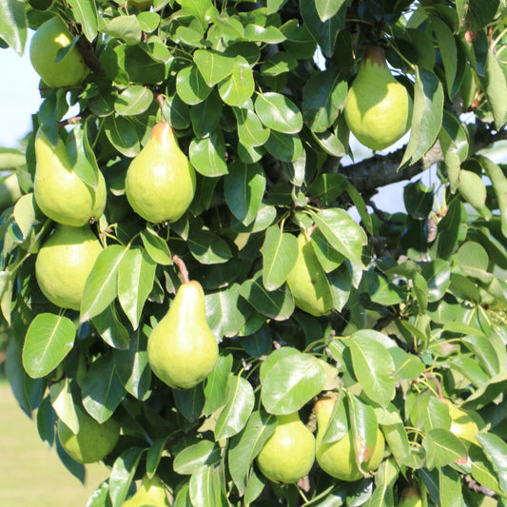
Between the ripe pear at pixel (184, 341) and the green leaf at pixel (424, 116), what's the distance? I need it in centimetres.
30.5
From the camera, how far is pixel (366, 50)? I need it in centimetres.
92.7
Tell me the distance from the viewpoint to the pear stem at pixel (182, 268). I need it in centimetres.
89.8
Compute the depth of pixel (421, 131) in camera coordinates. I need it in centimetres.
88.5
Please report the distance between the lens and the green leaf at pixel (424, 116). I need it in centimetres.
88.7
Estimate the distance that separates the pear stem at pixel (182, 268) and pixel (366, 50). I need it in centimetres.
27.8
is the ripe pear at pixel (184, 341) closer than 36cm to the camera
no
